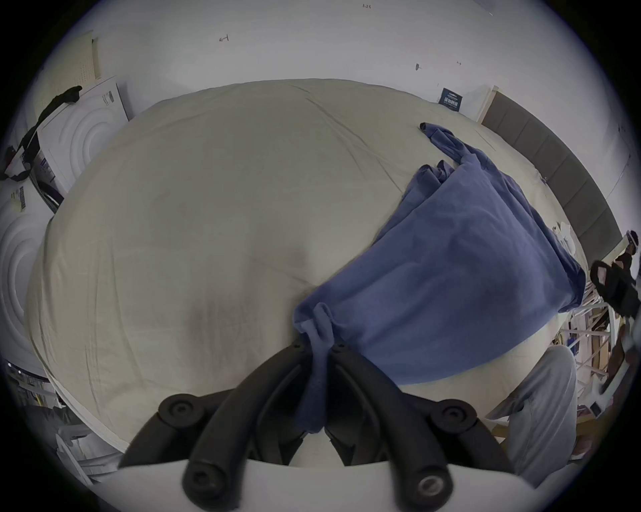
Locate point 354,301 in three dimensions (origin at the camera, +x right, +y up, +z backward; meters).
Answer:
(0.023, -0.030, -0.126)

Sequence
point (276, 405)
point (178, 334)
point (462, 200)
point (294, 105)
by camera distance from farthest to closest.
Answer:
point (294, 105) → point (462, 200) → point (178, 334) → point (276, 405)

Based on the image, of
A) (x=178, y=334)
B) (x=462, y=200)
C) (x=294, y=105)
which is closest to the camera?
(x=178, y=334)

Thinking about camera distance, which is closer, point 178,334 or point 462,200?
point 178,334

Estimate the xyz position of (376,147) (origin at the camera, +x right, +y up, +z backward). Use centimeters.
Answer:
(8.5, 16.7, -25.1)

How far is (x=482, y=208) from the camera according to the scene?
0.619 ft

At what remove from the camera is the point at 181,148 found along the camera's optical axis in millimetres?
225

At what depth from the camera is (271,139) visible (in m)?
0.237

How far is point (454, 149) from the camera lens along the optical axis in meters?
0.282

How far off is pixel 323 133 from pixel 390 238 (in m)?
0.211

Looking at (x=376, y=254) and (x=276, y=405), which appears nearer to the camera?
(x=276, y=405)

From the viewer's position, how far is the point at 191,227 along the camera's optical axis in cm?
15.5

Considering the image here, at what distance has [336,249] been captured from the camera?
0.157 metres

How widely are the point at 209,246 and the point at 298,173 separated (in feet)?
0.407

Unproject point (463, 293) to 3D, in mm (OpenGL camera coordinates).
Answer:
(124, -32, -133)

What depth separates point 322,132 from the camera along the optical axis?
10.13 inches

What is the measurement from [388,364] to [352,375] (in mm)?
58

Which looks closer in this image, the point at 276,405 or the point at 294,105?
the point at 276,405

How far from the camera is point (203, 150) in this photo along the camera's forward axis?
0.219 m

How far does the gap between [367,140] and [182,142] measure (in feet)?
1.050

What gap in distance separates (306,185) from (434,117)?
0.616 meters

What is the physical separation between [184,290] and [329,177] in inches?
7.23

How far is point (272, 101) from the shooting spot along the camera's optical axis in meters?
0.340
